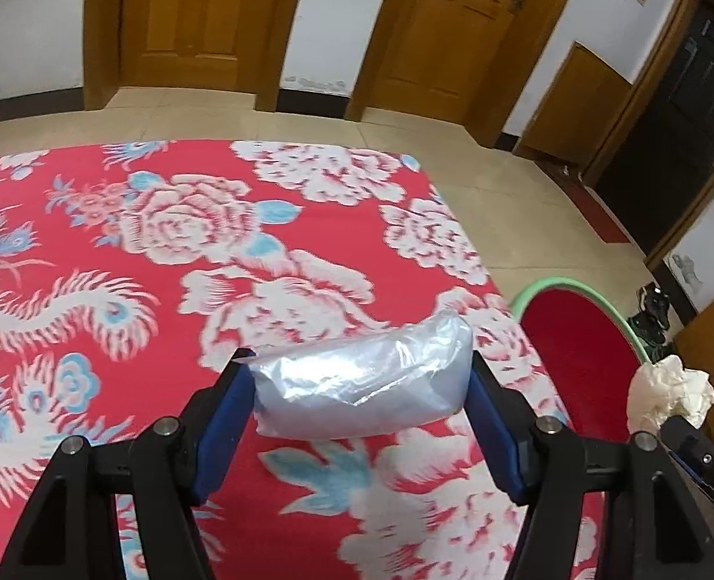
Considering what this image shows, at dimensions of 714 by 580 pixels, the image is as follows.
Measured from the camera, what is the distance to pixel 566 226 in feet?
5.423

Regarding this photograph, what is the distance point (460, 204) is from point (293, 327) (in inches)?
53.81

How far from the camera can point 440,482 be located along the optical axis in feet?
0.600

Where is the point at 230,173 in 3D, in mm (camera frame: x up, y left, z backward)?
(106, 119, -303)

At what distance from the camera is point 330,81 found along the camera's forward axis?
4.793 feet

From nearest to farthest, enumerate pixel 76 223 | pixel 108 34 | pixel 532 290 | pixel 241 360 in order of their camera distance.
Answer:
pixel 241 360 → pixel 76 223 → pixel 532 290 → pixel 108 34

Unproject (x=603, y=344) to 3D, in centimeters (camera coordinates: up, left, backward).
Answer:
(-8.0, -33.4, -39.6)

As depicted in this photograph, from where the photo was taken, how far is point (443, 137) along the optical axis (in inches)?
73.18

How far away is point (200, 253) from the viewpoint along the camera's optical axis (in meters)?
0.239

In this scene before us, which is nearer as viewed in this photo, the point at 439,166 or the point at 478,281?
the point at 478,281

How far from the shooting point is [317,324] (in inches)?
9.09

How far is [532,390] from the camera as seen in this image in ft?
0.786

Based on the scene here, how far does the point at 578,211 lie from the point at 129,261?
2275mm

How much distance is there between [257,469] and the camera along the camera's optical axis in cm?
16.4

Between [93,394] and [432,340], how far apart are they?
0.612 ft

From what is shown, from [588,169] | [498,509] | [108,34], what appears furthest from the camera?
[588,169]

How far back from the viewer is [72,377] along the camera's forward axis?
6.12 inches

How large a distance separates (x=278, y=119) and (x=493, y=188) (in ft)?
3.609

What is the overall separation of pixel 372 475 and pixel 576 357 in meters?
0.400

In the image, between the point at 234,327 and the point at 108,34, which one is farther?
the point at 108,34

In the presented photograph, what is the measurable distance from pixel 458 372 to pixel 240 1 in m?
1.811

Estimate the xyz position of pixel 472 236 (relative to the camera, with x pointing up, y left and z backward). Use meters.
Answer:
(0.202, -0.445, -1.312)

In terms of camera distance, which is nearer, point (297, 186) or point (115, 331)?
point (115, 331)
